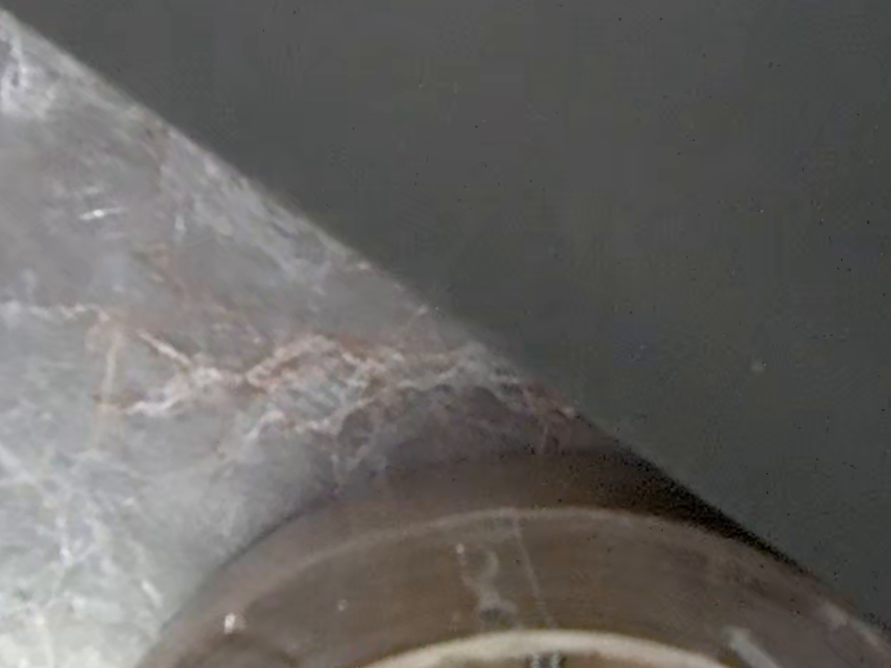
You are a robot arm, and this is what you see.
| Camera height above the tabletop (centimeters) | 9.8 |
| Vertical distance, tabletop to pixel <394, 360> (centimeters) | 0.0 |
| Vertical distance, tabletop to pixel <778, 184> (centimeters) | 2.1 |
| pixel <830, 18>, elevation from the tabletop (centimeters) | 2.1 |
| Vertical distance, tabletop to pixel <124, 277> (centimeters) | 0.0 |
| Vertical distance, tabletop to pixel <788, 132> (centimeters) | 2.1 |
